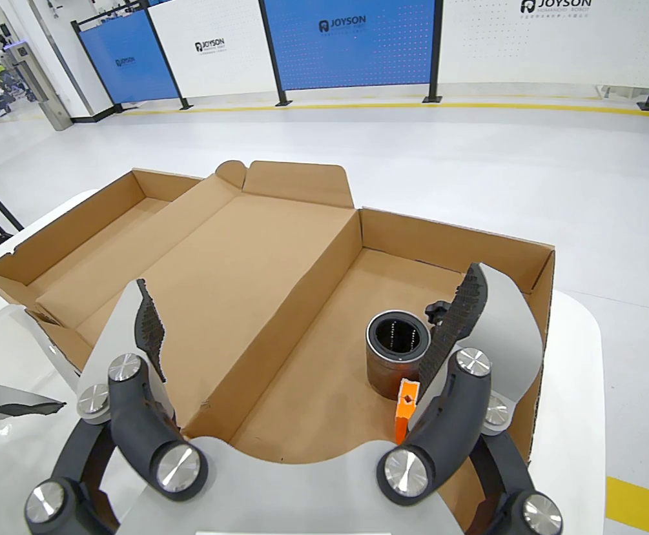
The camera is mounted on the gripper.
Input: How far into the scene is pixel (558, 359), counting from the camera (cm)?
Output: 31.4 cm
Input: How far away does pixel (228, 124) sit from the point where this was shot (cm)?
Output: 282.2 cm
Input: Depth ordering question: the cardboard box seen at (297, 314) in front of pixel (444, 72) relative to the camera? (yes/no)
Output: Yes
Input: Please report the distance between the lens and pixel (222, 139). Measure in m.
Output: 2.608 m
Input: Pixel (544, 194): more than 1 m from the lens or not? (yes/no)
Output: Yes
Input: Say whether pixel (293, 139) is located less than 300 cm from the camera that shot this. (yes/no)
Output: Yes
